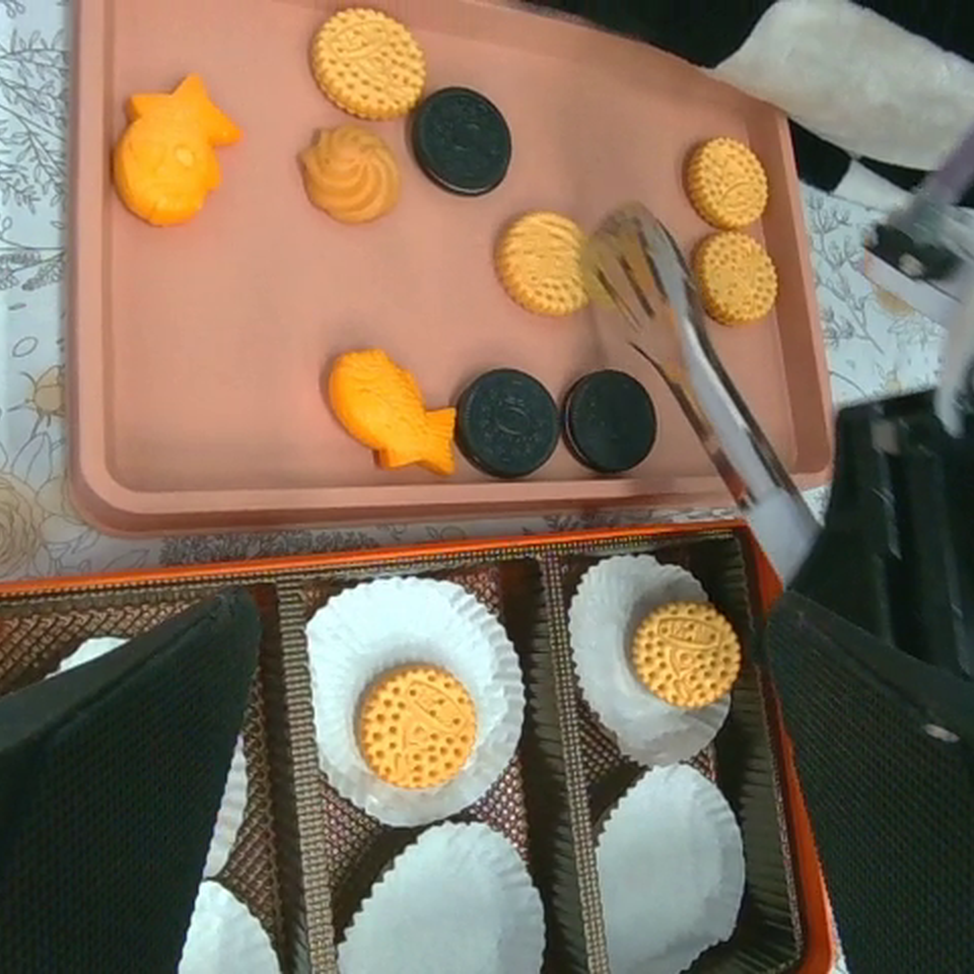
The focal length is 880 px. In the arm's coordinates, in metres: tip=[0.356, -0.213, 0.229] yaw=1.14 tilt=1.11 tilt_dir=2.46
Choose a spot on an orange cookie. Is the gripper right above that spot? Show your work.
Orange cookie: pixel (419, 711)
Where the gripper would land: (297, 632)
Offset right in the picture ≈ 0.055 m
Offset up in the picture ≈ -0.030 m
Picture right, in the arm's axes = (cos(yaw), sin(yaw)) = (cos(1.14), sin(1.14)) = (0.418, 0.909)
Picture up, in the arm's axes = (-sin(yaw), cos(yaw)) = (-0.909, 0.418)
Move = offset right × picture right + offset up × picture up = 0.055 × (0.418, 0.909) + (-0.030) × (-0.909, 0.418) = (0.050, 0.037) m
Goal = tip + move = (0.356, -0.213) + (0.050, 0.037) = (0.406, -0.176) m
Length of the move = √(0.050² + 0.037²) = 0.062 m
Lined up (within 0.02 m)? 0.062 ≥ 0.02, so no
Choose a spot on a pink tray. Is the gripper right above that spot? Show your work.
Pink tray: pixel (228, 299)
Where the gripper would land: (297, 632)
Offset right in the picture ≈ -0.027 m
Offset up in the picture ≈ 0.128 m
Picture right, in the arm's axes = (cos(yaw), sin(yaw)) = (cos(1.14), sin(1.14)) = (0.418, 0.909)
Picture up, in the arm's axes = (-sin(yaw), cos(yaw)) = (-0.909, 0.418)
Move = offset right × picture right + offset up × picture up = -0.027 × (0.418, 0.909) + 0.128 × (-0.909, 0.418) = (-0.128, 0.029) m
Goal = tip + move = (0.356, -0.213) + (-0.128, 0.029) = (0.228, -0.184) m
Length of the move = √((-0.128)² + 0.029²) = 0.131 m
Lined up (within 0.02 m)? 0.131 ≥ 0.02, so no
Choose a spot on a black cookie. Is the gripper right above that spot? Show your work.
Black cookie: pixel (461, 132)
Where the gripper would land: (297, 632)
Offset right in the picture ≈ 0.063 m
Offset up in the picture ≈ 0.217 m
Picture right, in the arm's axes = (cos(yaw), sin(yaw)) = (cos(1.14), sin(1.14)) = (0.418, 0.909)
Picture up, in the arm's axes = (-sin(yaw), cos(yaw)) = (-0.909, 0.418)
Move = offset right × picture right + offset up × picture up = 0.063 × (0.418, 0.909) + 0.217 × (-0.909, 0.418) = (-0.171, 0.148) m
Goal = tip + move = (0.356, -0.213) + (-0.171, 0.148) = (0.185, -0.065) m
Length of the move = √((-0.171)² + 0.148²) = 0.226 m
Lined up (within 0.02 m)? 0.226 ≥ 0.02, so no
